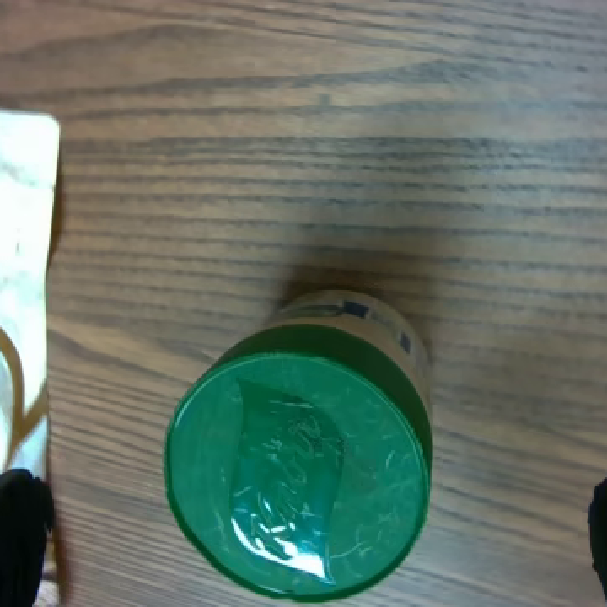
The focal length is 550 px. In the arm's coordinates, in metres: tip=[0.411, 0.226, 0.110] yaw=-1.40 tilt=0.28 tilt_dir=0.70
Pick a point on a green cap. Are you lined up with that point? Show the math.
Green cap: at (299, 439)
Spot straight below the gripper: (348, 434)
Offset right in the picture: about -0.012 m
Offset up in the picture: about -0.002 m
Picture right, in the arm's axes = (cos(yaw), sin(yaw)) = (cos(-1.40), sin(-1.40)) = (0.170, -0.985)
Picture up, in the arm's axes = (-sin(yaw), cos(yaw)) = (0.985, 0.170)
Move = offset right * picture right + offset up * picture up = -0.012 * (0.170, -0.985) + (-0.002) * (0.985, 0.170) = (-0.004, 0.011) m
Goal = tip + move = (0.411, 0.226) + (-0.004, 0.011) = (0.407, 0.237) m
Length of the move = sqrt((-0.004)^2 + 0.011^2) = 0.012 m
Lined up (within 0.02 m)? 0.012 < 0.02, so yes
